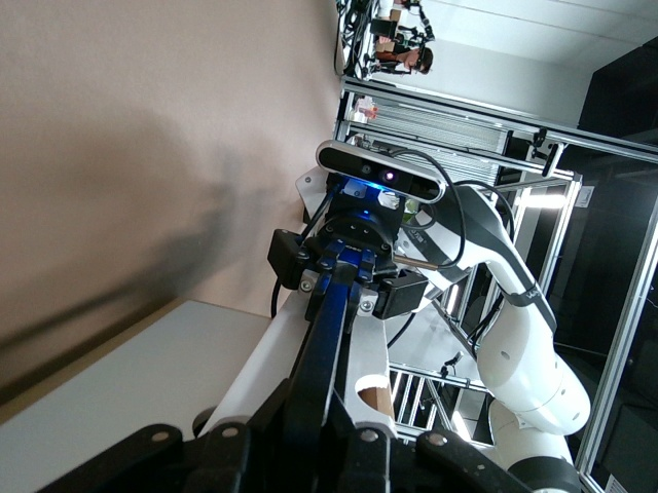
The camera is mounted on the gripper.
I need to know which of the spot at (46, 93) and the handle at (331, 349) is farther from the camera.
the spot at (46, 93)
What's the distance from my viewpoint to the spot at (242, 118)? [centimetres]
46.7 centimetres
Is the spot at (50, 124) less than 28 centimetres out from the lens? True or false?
true
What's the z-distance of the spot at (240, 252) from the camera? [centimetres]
58.8 centimetres
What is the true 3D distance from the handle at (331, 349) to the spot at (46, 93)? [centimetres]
18.1 centimetres
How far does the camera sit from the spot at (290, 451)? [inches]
4.5 inches
